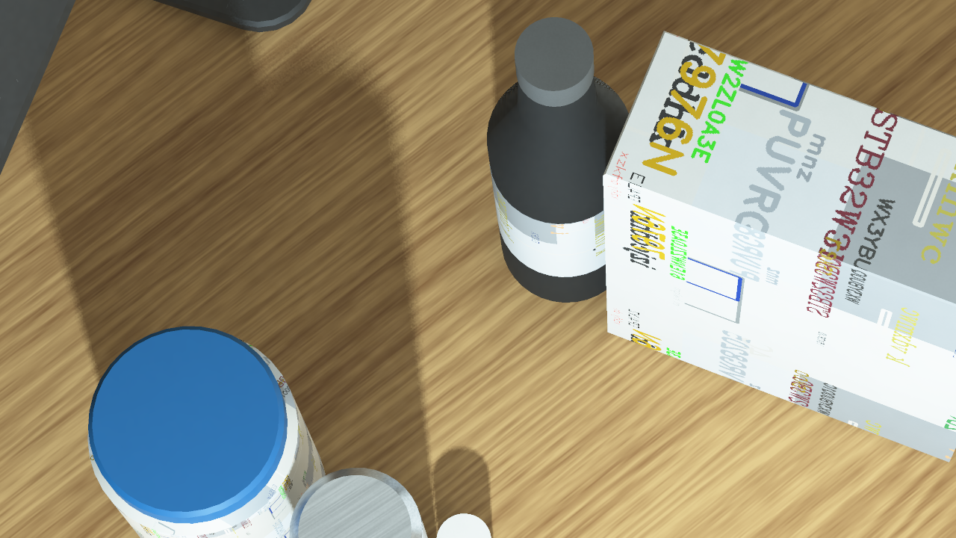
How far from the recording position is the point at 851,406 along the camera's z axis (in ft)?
4.103

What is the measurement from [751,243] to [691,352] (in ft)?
0.603

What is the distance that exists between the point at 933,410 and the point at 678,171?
0.190 m

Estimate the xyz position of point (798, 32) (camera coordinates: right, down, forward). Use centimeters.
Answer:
(14.8, -10.9, 133.6)

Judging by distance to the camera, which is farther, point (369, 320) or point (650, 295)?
point (369, 320)

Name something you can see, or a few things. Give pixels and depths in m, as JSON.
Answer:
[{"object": "jar", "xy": [200, 438], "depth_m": 1.147}]

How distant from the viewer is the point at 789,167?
108.7 cm

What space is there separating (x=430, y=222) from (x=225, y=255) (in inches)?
3.74

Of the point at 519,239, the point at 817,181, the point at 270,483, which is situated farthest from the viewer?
the point at 519,239

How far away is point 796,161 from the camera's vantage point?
3.569 ft

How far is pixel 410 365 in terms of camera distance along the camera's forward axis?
51.14 inches

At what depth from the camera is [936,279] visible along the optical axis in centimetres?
107.2

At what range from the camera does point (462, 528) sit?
1.248 m

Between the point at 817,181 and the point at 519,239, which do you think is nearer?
the point at 817,181

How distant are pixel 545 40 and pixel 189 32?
305mm

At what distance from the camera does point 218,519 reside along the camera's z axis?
115.3cm

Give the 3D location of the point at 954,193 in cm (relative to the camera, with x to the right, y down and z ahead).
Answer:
(17.9, -2.8, 108.1)

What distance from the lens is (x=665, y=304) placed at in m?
1.220
